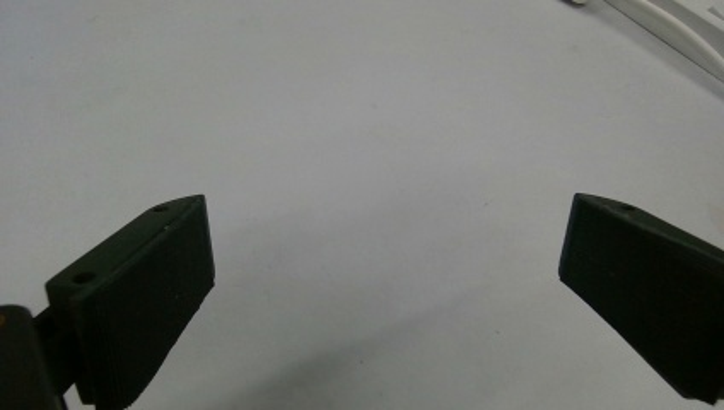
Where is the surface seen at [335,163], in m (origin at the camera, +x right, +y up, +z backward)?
(-0.013, 0.021, -0.185)

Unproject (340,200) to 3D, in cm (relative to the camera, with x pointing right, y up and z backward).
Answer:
(-1.0, 0.2, -17.4)

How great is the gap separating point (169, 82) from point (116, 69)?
0.032m

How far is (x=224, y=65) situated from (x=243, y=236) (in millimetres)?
110

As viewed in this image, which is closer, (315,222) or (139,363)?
(139,363)

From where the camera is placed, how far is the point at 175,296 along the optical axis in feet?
0.254

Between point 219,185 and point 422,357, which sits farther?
point 219,185

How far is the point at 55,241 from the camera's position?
0.152 metres

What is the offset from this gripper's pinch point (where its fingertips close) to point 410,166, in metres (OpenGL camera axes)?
(0.015, 0.022, -0.077)

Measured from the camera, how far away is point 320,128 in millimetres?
195

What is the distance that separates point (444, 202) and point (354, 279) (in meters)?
0.059

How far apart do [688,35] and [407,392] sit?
1.028ft

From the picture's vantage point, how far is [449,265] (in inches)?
6.40

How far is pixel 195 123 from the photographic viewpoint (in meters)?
0.189

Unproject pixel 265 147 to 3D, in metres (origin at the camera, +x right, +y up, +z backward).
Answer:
(-0.048, 0.029, -0.186)

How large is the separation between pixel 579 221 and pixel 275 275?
0.111 metres

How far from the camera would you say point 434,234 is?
0.170 metres

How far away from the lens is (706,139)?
0.226m

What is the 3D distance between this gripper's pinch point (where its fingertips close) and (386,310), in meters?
0.055

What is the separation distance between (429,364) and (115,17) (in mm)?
264

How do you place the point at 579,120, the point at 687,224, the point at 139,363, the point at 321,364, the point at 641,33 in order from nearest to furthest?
the point at 139,363
the point at 321,364
the point at 687,224
the point at 579,120
the point at 641,33

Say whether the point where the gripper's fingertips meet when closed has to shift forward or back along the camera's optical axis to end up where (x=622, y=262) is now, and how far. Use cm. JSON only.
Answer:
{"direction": "back", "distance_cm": 3.2}

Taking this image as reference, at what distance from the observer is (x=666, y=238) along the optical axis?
7.1 cm

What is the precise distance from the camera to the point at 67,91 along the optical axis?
0.193m

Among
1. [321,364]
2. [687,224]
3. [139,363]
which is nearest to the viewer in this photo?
[139,363]

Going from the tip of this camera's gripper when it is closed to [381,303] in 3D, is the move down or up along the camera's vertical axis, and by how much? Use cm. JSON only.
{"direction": "down", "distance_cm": 3.8}

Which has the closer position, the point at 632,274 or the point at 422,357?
the point at 632,274
